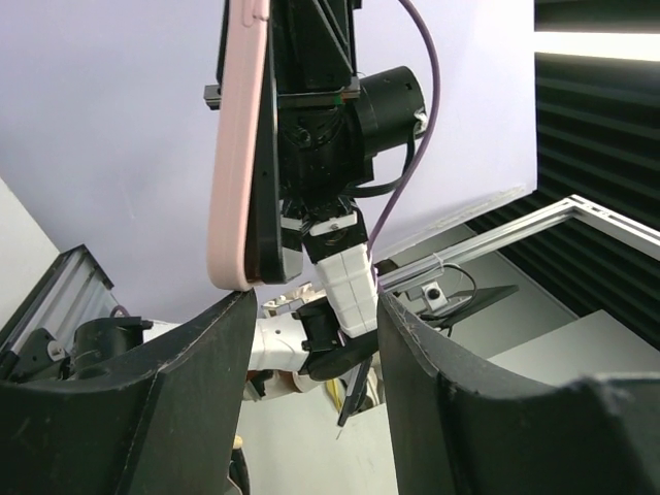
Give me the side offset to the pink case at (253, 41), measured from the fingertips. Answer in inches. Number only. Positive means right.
-0.7
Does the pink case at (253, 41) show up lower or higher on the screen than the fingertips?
higher
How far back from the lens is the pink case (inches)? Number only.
4.6
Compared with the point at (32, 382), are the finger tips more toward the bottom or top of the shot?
top
